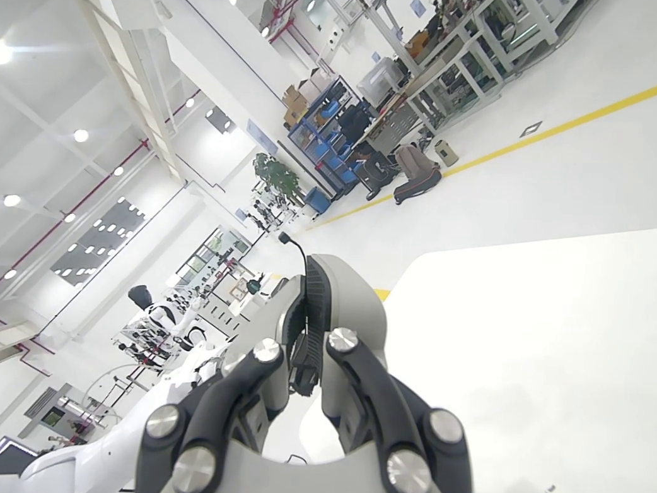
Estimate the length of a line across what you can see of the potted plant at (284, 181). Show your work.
Physical size ≈ 119.6 cm
Endpoints: (254, 159), (301, 194)
Size in the image = √((301 − 254)² + (194 − 159)²) = 59 px
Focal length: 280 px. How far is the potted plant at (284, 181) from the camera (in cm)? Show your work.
Depth = focal length × physical size ÷ size in the image = 280 × 119.6 ÷ 59 = 567.6 cm
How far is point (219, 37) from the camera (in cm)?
467.9
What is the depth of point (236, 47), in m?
4.742
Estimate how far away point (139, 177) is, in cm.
732.8
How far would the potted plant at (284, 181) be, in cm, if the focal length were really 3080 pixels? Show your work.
Depth = focal length × physical size ÷ size in the image = 3080 × 119.6 ÷ 59 = 6243.5 cm
